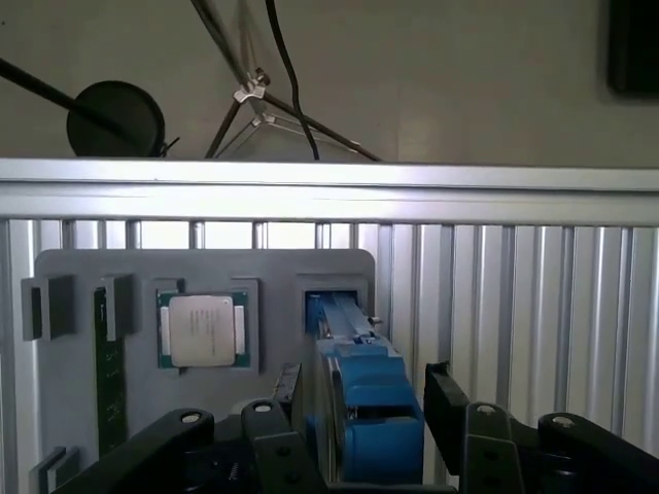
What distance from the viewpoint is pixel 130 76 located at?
1044 mm

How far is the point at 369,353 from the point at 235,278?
0.430ft

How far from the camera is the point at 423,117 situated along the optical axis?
1.09m

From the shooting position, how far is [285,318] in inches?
9.76

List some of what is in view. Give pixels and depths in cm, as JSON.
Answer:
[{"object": "green memory stick", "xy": [108, 380], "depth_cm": 23.4}, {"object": "small square chip", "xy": [201, 329], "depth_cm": 23.7}, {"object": "disk", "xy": [359, 402], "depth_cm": 11.8}]

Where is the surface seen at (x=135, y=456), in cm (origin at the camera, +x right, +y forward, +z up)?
(-4.3, 8.9, -4.5)

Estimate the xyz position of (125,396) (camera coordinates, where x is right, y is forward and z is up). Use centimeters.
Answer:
(-12.2, 24.2, -8.6)

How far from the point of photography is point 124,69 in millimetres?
1043

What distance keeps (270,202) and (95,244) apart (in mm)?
112

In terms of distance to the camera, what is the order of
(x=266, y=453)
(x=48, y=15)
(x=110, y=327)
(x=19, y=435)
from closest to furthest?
(x=266, y=453) → (x=110, y=327) → (x=19, y=435) → (x=48, y=15)

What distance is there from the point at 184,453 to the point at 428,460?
0.21m

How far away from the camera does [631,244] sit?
0.27m

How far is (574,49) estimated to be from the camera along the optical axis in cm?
111.5

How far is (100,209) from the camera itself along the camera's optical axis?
0.25 meters

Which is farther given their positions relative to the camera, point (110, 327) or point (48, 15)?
point (48, 15)

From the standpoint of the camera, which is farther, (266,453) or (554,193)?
(554,193)

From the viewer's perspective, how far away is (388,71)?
3.557 feet

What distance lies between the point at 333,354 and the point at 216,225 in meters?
0.14
